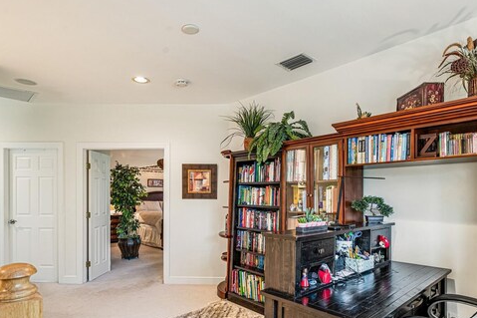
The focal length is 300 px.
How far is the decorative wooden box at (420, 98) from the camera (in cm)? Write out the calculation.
Endpoints: (396, 99), (444, 90)
Real size ~ 35.9 cm
Apparent size = sqrt((444 - 396)**2 + (99 - 90)**2) = 49 px
Depth = focal length * real size / apparent size = 300 * 35.9 / 49 = 219.8 cm
